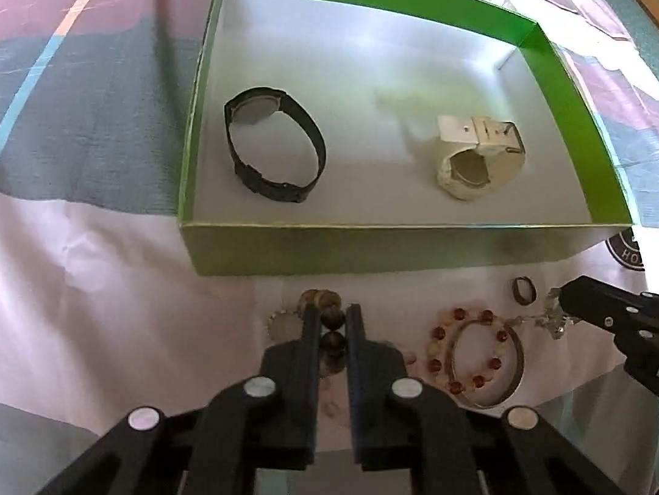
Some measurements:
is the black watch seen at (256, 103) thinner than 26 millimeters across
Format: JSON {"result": false}
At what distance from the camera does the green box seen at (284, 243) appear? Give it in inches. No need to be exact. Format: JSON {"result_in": 6}
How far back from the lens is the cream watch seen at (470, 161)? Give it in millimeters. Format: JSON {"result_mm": 250}
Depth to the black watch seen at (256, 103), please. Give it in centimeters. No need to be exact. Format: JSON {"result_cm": 22}
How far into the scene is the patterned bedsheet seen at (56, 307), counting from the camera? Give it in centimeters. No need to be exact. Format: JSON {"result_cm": 16}
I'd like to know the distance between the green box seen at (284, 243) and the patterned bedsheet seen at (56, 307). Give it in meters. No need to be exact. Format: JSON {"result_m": 0.14}
